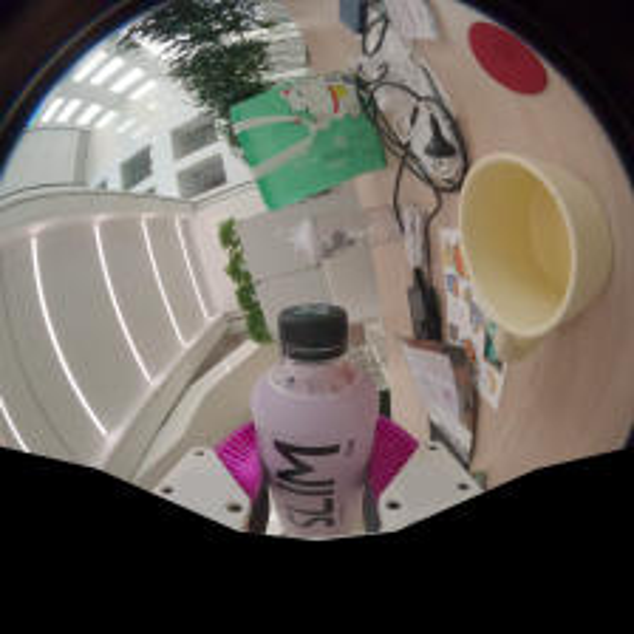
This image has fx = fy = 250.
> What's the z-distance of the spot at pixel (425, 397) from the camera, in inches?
18.5 inches
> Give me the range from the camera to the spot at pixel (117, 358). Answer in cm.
305.3 centimetres
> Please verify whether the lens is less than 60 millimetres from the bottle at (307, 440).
no
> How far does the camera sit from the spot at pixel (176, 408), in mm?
4165 millimetres
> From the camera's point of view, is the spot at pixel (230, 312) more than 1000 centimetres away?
no
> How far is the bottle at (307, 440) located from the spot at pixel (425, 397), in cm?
47.4 centimetres
